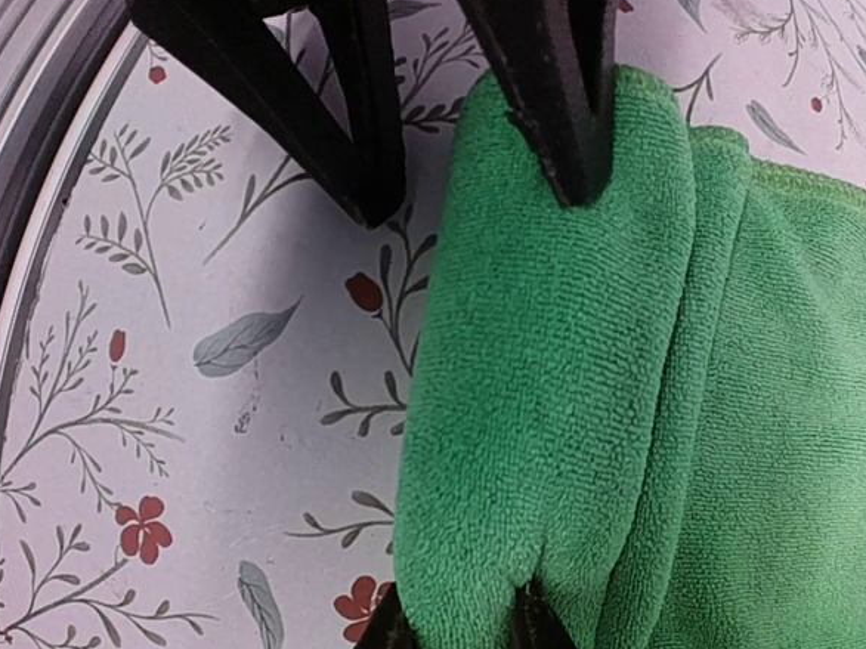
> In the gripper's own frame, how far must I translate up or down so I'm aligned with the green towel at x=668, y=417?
3.2 centimetres up.
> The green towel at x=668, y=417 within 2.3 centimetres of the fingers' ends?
No.
